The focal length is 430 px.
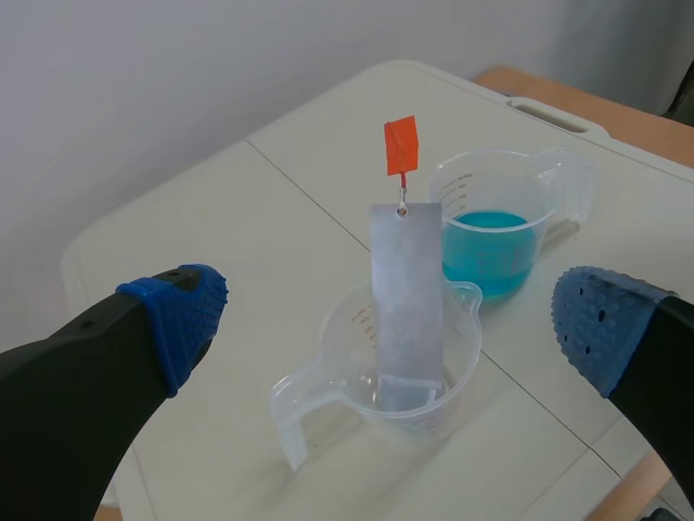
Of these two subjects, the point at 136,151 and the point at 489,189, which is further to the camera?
the point at 136,151

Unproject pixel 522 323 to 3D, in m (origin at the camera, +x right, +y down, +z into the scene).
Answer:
(0.135, 0.044, 0.335)

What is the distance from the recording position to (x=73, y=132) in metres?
0.600

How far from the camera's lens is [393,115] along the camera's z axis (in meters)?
0.557

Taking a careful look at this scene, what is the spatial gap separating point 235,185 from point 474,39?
0.683 m

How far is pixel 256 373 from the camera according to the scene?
0.359m

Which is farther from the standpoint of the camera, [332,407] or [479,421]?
[332,407]

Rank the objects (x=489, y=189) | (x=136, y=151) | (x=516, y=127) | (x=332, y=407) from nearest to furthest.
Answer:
(x=332, y=407) → (x=489, y=189) → (x=516, y=127) → (x=136, y=151)

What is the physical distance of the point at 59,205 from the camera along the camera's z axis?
2.103 ft

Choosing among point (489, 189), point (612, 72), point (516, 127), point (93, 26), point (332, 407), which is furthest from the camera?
point (612, 72)

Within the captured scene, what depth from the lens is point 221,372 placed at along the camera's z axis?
36.6cm

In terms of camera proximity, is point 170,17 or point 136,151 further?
point 136,151

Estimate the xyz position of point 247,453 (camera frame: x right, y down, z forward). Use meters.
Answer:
(-0.077, 0.138, 0.318)

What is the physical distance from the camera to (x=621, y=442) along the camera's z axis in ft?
0.876

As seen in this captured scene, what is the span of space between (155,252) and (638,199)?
0.499 meters

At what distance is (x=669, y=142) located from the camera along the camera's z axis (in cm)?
62.1

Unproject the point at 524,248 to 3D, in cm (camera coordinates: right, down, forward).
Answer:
(12.9, -1.5, 31.6)

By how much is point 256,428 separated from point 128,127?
1.734 ft

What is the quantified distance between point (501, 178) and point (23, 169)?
0.632 meters

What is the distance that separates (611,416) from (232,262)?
1.172 feet

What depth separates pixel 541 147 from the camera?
461 millimetres

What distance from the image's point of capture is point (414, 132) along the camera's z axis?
258 mm

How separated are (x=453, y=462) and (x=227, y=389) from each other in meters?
0.189
